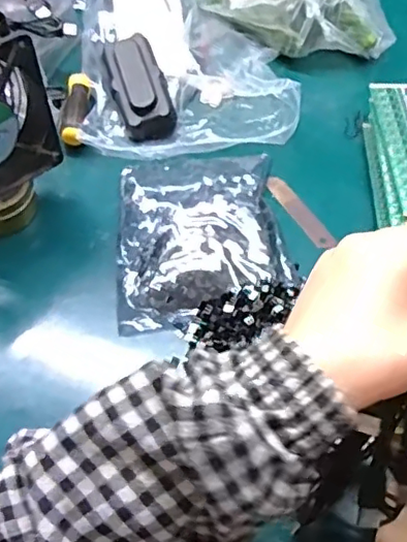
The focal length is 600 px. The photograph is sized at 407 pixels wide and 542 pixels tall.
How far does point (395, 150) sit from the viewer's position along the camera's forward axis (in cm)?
52.7

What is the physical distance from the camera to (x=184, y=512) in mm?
255

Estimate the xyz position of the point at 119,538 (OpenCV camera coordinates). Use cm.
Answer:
(-3.6, 11.8, 25.4)

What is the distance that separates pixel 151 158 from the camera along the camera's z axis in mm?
577

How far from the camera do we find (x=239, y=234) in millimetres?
486

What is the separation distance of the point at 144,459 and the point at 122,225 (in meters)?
0.291

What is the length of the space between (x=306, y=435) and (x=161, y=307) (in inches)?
9.31

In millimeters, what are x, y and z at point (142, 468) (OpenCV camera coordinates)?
(-26, 86, 253)

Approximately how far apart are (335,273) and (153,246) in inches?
9.40

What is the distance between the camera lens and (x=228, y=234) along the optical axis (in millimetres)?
484

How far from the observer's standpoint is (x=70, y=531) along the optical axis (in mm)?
250

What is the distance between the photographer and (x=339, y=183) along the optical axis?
564mm

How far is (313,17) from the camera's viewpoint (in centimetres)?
62.0

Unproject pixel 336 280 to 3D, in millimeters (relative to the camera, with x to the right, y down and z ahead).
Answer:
(63, 6, 279)

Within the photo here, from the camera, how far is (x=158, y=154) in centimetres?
58.0
